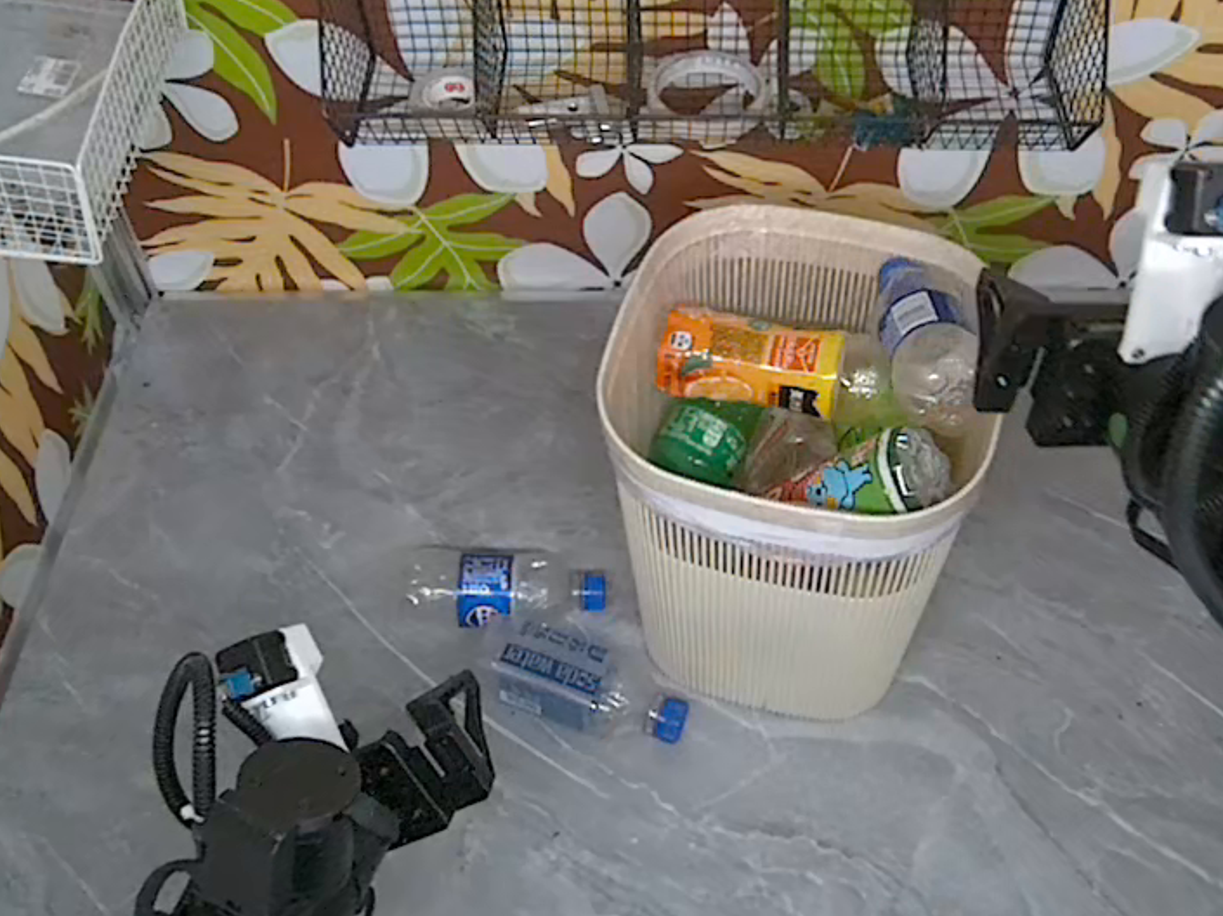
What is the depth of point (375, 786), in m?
0.697
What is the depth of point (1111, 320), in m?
0.575
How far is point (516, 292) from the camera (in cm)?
126.6
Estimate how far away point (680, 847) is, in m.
0.897
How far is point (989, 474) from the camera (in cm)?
72.9
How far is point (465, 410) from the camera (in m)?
1.139
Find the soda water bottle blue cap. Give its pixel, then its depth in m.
(559, 673), 0.920 m
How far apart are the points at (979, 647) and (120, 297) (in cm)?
86.1
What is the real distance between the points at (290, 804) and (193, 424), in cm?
63.7
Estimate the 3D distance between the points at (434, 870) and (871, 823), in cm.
31.0
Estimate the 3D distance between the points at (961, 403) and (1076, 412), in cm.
14.7
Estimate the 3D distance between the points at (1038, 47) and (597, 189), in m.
0.405
